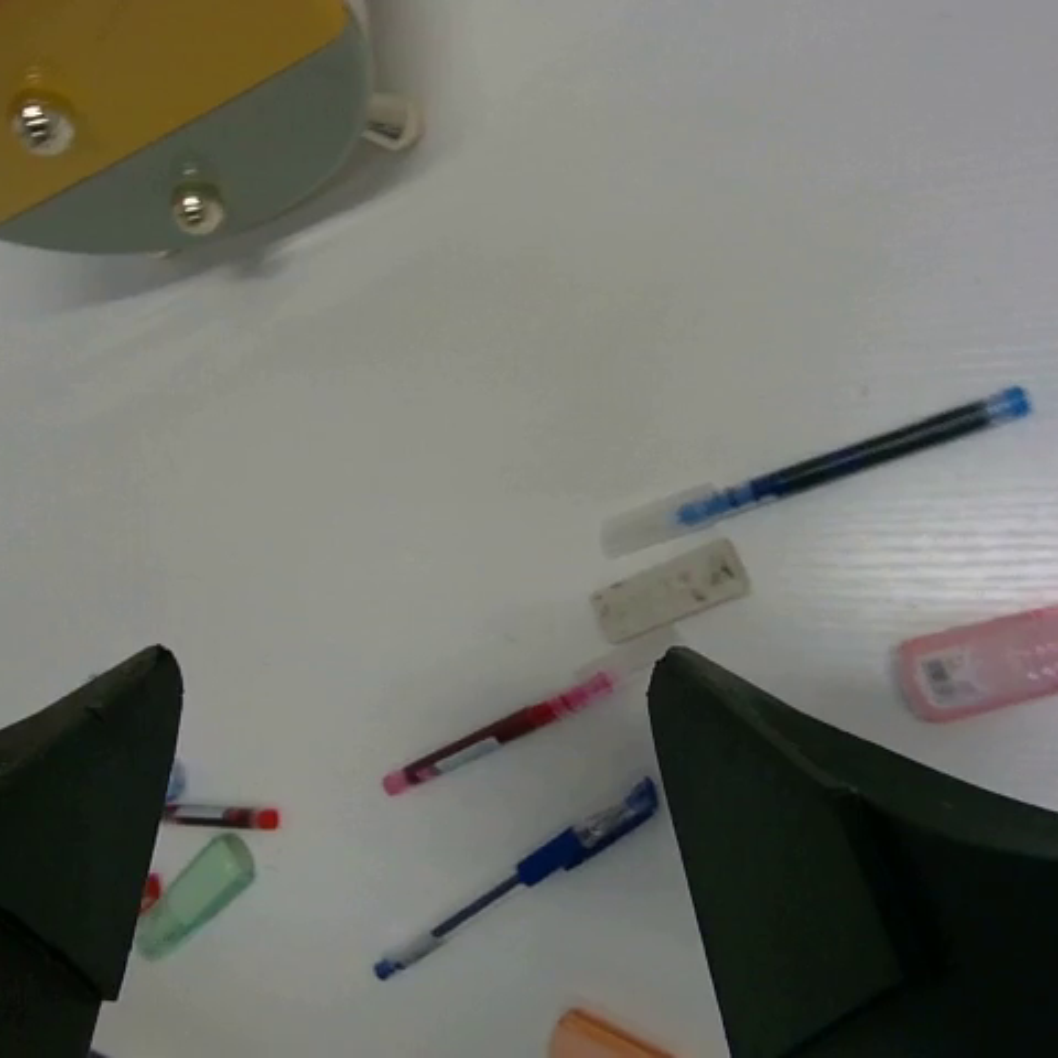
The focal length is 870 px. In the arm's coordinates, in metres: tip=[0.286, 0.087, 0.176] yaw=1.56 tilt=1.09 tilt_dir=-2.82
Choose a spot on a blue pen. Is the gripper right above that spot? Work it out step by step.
Blue pen: at (675, 516)
Spot straight below the gripper: (700, 660)
Offset right in the image ≈ -0.006 m
Offset up in the image ≈ 0.053 m
Image right, in the arm's axes = (cos(yaw), sin(yaw)) = (cos(1.56), sin(1.56)) = (0.011, 1.000)
Image up, in the arm's axes = (-sin(yaw), cos(yaw)) = (-1.000, 0.011)
Move = offset right · image right + offset up · image up = -0.006 · (0.011, 1.000) + 0.053 · (-1.000, 0.011) = (-0.053, -0.005) m
Target = tip + move = (0.286, 0.087) + (-0.053, -0.005) = (0.233, 0.082) m
Length of the move = √((-0.053)² + (-0.005)²) = 0.053 m
Lined up (within 0.02 m)? 0.053 ≥ 0.02, so no
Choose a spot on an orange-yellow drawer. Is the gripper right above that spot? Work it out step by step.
Orange-yellow drawer: at (133, 67)
Spot straight below the gripper: (700, 660)
Offset right in the image ≈ -0.153 m
Offset up in the image ≈ 0.210 m
Image right, in the arm's axes = (cos(yaw), sin(yaw)) = (cos(1.56), sin(1.56)) = (0.011, 1.000)
Image up, in the arm's axes = (-sin(yaw), cos(yaw)) = (-1.000, 0.011)
Move = offset right · image right + offset up · image up = -0.153 · (0.011, 1.000) + 0.210 · (-1.000, 0.011) = (-0.212, -0.151) m
Target = tip + move = (0.286, 0.087) + (-0.212, -0.151) = (0.074, -0.064) m
Length of the move = √((-0.212)² + (-0.151)²) = 0.260 m
Lined up (within 0.02 m)? 0.260 ≥ 0.02, so no
